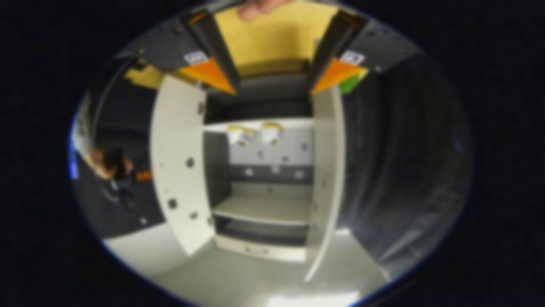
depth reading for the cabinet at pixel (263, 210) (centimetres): 60
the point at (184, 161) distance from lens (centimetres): 40
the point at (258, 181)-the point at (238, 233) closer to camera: point at (238, 233)
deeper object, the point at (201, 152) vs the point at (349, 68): point at (201, 152)
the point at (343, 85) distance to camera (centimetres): 47
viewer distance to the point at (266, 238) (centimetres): 55
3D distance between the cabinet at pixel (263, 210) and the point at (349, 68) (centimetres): 66
